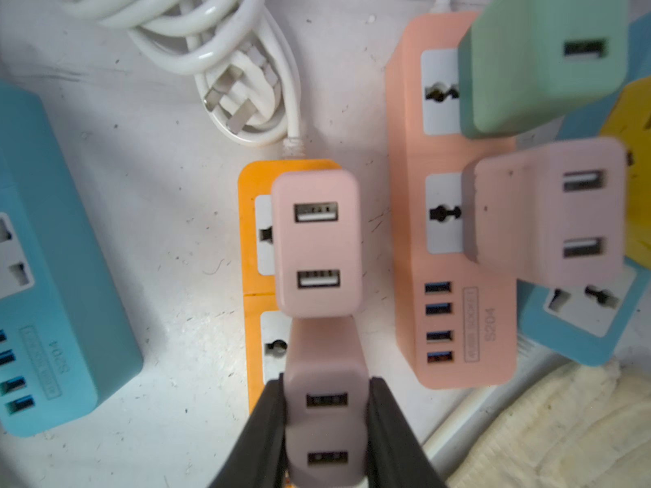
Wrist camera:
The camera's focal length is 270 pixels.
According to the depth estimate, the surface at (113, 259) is 6.1in from the camera.
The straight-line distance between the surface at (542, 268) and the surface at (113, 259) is 7.8in.
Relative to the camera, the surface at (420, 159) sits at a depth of 4.8in.
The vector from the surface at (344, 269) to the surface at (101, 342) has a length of 5.5in.
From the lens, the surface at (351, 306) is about 3.2in away.
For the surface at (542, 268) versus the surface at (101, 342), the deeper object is the surface at (101, 342).
